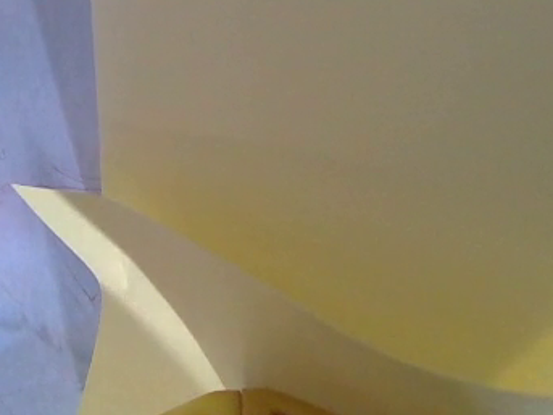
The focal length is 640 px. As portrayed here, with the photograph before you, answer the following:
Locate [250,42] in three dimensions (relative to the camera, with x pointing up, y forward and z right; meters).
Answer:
(0.020, 0.077, -0.003)

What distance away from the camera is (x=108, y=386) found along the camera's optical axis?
12.3cm

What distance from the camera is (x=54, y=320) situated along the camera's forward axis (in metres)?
0.14

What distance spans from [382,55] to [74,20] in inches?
2.41

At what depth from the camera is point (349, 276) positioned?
0.08 meters

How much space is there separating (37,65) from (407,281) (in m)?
0.08

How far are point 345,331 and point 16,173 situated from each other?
90mm

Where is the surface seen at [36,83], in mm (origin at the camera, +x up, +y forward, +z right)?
(24, 119, -46)

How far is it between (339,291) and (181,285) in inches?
1.16

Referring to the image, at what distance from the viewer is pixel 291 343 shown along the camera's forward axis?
0.09 m

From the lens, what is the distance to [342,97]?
70 mm

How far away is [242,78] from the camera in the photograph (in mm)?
79

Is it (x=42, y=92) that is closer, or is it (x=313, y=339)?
(x=313, y=339)

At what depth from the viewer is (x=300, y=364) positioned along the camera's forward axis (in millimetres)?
85

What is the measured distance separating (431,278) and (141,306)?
5.6 cm

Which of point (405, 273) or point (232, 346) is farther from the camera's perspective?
point (232, 346)

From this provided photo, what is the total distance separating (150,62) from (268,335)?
0.04 meters

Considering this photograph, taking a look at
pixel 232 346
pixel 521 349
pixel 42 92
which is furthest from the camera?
pixel 42 92

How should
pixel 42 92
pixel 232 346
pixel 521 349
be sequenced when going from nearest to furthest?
pixel 521 349
pixel 232 346
pixel 42 92

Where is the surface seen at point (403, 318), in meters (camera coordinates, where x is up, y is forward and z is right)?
(-0.012, 0.072, 0.014)

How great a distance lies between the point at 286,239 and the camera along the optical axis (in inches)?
3.21

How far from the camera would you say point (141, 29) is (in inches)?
3.60

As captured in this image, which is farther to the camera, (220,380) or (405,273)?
(220,380)
